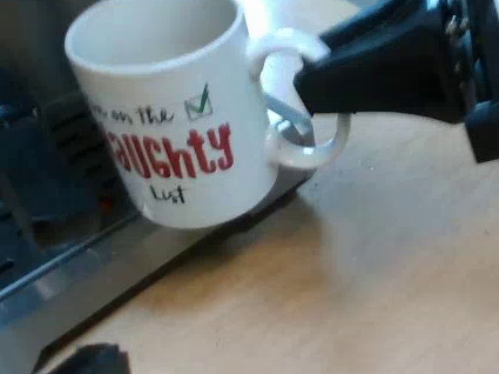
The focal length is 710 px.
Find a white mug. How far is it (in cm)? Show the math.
Location: (169, 107)
Edges: (106, 137), (320, 39)
Size in the image = √((320 − 106)² + (137 − 39)²) = 235 px
Actual size ≈ 10.4 cm
Distance from the camera = focal length × actual size / size in the image = 710 × 10.4 / 235 = 31.4 cm
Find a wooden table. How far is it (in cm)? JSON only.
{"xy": [437, 284], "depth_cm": 47.3}
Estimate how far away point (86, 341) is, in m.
0.40
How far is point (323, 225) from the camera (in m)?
0.50
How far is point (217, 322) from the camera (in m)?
0.42
